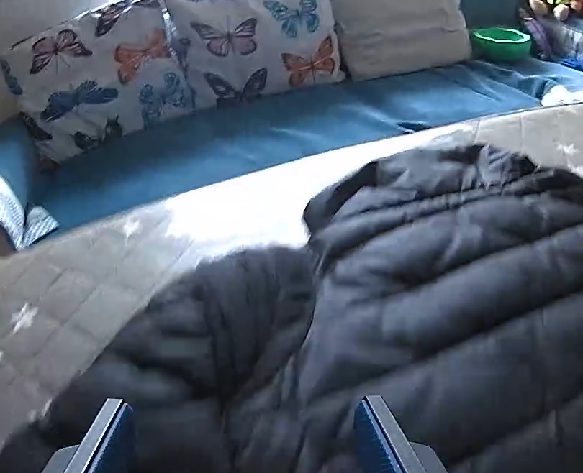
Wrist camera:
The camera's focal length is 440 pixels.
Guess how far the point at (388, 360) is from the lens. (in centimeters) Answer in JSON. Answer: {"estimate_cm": 18.4}
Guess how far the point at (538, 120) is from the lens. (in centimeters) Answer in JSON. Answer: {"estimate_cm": 50.4}
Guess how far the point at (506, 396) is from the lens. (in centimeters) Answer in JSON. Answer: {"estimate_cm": 15.7}
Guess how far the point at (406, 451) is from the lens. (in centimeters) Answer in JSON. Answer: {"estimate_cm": 8.9}
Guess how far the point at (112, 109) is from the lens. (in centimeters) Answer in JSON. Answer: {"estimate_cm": 151.1}
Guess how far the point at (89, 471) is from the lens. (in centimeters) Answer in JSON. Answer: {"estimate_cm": 7.6}
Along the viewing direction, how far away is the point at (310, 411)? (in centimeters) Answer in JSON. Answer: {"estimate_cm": 17.5}
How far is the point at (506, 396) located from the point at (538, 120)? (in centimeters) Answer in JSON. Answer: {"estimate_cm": 47.8}
